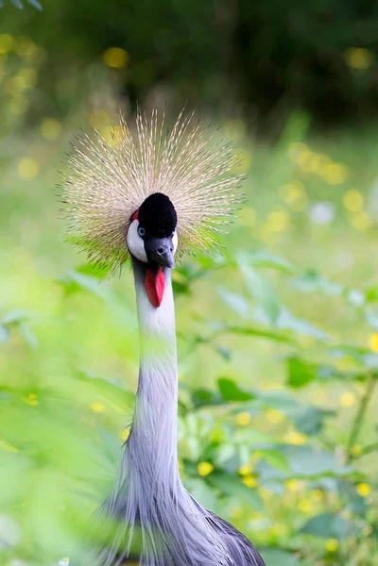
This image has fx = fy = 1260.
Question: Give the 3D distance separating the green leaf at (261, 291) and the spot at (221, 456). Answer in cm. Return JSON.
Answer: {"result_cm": 19.6}

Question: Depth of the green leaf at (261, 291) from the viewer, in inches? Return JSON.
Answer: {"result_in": 57.9}

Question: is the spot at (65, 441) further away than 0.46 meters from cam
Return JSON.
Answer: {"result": true}

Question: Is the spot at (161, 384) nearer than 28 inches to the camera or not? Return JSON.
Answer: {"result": false}

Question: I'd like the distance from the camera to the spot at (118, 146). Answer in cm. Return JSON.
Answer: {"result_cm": 130.2}

